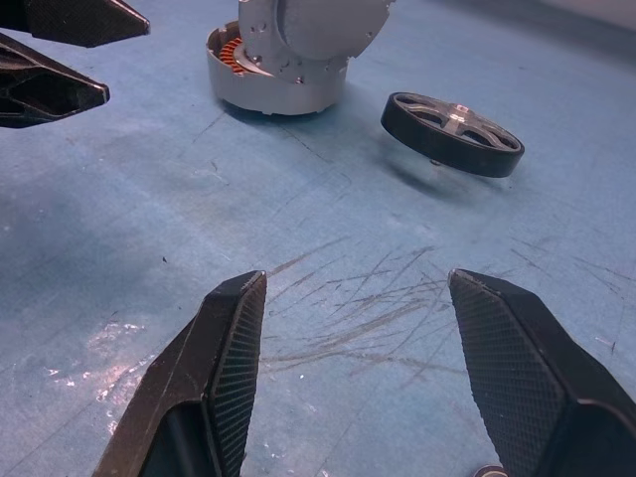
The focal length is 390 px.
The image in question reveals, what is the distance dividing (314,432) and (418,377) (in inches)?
1.87

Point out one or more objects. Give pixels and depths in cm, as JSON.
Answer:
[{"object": "tilted black rotor", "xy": [453, 133], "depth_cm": 21.4}]

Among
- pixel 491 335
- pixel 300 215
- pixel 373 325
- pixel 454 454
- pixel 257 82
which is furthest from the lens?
pixel 257 82

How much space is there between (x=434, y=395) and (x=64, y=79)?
7.16 inches

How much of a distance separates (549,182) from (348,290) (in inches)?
6.59

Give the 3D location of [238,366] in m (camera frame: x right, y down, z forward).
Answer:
(-0.015, 0.024, 0.076)

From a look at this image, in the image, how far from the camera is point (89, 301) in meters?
0.16

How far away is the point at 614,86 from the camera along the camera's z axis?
37.4cm

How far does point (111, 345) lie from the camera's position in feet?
0.50

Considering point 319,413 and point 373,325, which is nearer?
point 319,413

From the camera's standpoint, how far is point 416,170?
0.25 metres

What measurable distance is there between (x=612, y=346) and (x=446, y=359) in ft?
0.26

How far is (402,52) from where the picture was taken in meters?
0.37

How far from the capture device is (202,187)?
8.52 inches

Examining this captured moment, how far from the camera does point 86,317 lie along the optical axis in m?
0.16

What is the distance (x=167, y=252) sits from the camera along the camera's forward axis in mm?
184

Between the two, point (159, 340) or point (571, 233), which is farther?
point (571, 233)

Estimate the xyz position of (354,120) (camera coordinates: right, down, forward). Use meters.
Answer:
(0.029, -0.086, 0.278)
